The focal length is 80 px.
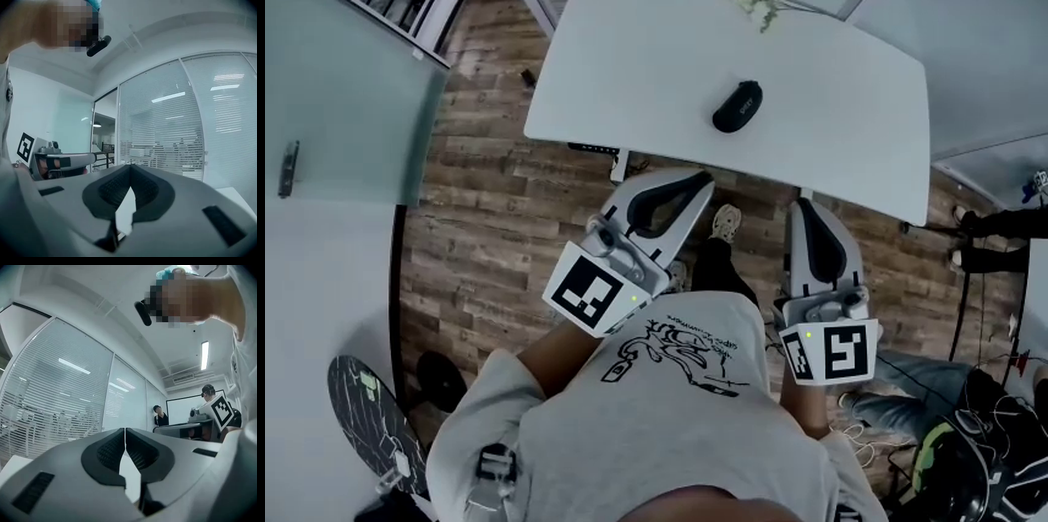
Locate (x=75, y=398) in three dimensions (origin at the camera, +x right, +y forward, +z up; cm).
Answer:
(-52.0, 64.9, -4.8)

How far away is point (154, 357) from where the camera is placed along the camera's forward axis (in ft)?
8.222

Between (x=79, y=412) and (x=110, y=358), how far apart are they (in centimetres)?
88.0

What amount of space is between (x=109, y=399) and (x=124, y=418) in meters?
0.366

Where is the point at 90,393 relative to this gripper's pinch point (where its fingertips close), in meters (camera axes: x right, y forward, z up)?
(-0.421, 0.668, 0.050)

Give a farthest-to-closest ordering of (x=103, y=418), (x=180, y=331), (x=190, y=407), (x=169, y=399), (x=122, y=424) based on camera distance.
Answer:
(x=169, y=399), (x=180, y=331), (x=190, y=407), (x=122, y=424), (x=103, y=418)

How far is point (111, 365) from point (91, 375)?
371 mm

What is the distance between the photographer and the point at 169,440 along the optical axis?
7.0 cm

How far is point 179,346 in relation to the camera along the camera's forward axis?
6.172 feet

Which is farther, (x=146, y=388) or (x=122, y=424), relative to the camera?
(x=146, y=388)

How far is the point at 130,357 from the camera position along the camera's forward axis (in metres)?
1.553

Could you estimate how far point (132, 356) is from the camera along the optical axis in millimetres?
1627

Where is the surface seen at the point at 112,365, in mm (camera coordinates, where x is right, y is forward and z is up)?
(-239, 1097, 434)

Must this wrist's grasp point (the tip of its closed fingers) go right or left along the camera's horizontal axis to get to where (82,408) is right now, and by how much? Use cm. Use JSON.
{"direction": "left", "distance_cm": 47.0}

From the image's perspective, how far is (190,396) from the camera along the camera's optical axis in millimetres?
2870

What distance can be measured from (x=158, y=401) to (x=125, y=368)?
1620 mm

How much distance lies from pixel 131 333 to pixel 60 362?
199.2cm

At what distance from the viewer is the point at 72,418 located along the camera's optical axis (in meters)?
0.587

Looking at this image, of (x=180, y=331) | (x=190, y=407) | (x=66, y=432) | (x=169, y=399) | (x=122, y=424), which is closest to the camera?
(x=66, y=432)

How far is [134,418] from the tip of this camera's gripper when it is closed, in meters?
1.206

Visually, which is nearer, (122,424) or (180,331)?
(122,424)

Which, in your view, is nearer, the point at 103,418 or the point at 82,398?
the point at 82,398

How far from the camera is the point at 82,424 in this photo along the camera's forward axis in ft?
2.121

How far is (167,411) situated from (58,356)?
184.8cm

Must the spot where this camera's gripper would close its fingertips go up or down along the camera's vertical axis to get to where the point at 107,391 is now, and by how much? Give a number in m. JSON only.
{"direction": "up", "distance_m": 0.082}

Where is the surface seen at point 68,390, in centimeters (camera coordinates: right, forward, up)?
(-57.6, 60.2, 3.1)

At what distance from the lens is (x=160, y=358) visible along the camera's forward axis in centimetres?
236.4
